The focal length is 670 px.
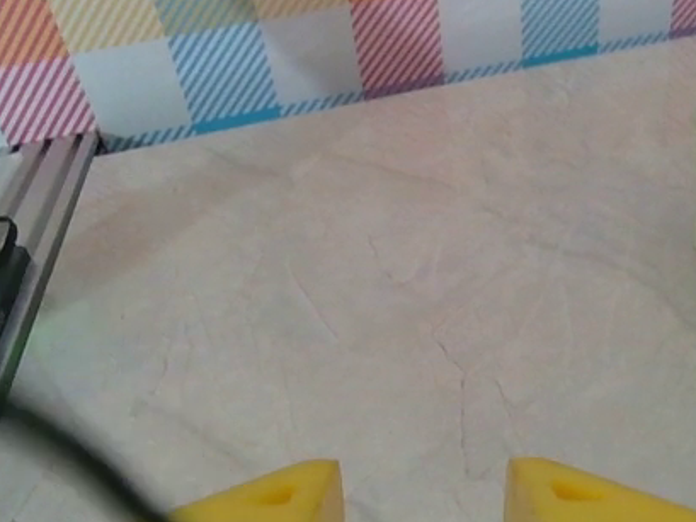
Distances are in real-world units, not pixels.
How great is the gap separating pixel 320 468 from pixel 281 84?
618 millimetres

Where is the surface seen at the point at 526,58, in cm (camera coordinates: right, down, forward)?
(19.0, -21.6, 69.0)

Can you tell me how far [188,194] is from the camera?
52.7cm

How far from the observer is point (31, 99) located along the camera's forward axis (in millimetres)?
645

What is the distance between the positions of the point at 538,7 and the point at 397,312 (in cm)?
44.2

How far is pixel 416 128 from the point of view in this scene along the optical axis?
22.11 inches

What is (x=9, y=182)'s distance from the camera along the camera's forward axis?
0.598 m

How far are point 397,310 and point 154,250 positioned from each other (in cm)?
18.8

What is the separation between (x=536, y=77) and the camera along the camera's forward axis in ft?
1.997

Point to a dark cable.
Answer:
(114,487)

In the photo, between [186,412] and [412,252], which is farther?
[412,252]

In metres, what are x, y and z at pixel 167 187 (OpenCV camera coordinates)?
(-0.142, -0.058, 0.544)

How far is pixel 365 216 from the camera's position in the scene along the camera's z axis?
1.504ft

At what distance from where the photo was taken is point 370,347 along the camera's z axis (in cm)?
35.2

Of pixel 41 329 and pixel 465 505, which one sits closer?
pixel 465 505

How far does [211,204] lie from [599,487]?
0.454 metres

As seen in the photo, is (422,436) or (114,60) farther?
(114,60)

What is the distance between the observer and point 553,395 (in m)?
0.304
